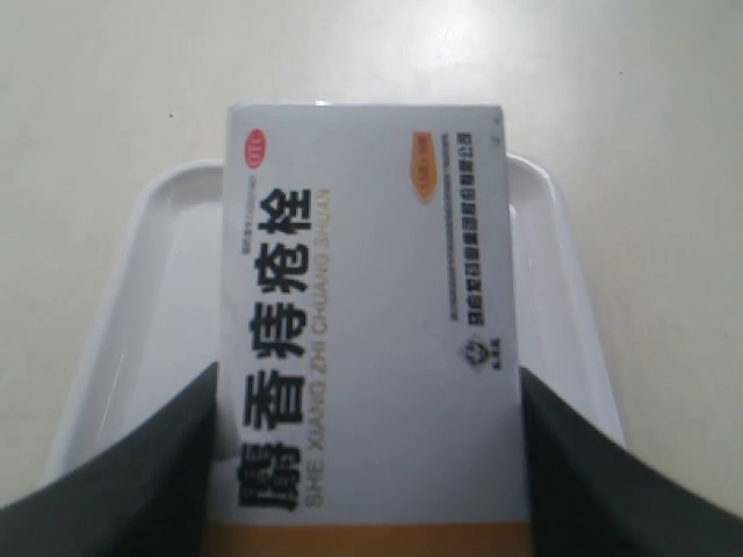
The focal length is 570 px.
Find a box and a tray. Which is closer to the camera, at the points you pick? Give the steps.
Box: pixel (369, 370), depth: about 9.5 cm
Tray: pixel (153, 339), depth: about 23.6 cm
Compare the depths: 9.5 < 23.6
Closer to the camera: box
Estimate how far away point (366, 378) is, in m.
0.095
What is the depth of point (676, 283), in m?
0.234
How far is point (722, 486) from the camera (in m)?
0.189
